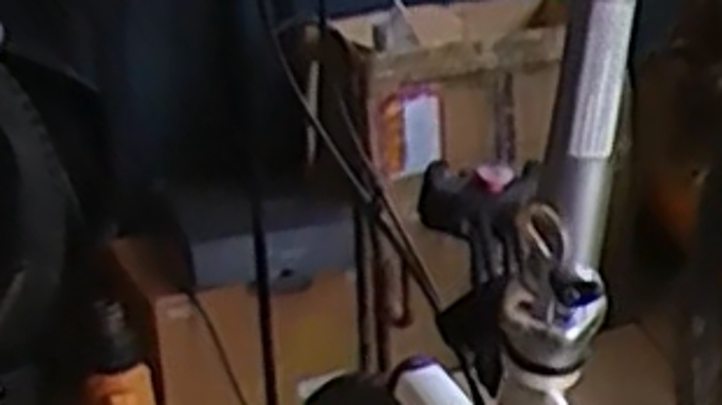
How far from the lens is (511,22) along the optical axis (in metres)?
1.897

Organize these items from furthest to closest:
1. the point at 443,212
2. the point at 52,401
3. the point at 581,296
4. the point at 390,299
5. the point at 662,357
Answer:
the point at 662,357 → the point at 52,401 → the point at 390,299 → the point at 443,212 → the point at 581,296

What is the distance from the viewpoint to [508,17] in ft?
6.260

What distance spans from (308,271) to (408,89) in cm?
27.2

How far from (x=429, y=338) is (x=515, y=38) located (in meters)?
0.914

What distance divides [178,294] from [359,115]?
33.0 cm

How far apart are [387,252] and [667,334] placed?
3.459ft

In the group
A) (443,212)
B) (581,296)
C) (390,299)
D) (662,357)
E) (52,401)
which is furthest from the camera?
(662,357)

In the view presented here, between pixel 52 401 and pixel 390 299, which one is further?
pixel 52 401

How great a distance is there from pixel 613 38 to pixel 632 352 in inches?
52.76

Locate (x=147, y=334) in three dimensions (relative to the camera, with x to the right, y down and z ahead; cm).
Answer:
(-26.4, 16.4, 171.1)

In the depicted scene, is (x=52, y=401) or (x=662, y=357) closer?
(x=52, y=401)

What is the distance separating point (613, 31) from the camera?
685mm

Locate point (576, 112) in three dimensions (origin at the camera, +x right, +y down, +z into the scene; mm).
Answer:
(111, -47, 697)

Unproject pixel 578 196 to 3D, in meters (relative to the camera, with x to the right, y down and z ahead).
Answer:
(0.117, -0.003, 0.725)

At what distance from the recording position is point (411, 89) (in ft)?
5.784

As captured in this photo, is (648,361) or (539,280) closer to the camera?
(539,280)

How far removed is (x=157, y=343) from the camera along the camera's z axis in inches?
67.94

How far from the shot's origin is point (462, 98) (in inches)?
70.60

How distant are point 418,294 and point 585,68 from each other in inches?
13.13

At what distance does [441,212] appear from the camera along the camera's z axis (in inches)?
33.80

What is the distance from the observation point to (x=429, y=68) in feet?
5.836

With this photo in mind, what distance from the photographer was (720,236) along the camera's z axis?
1.786 metres
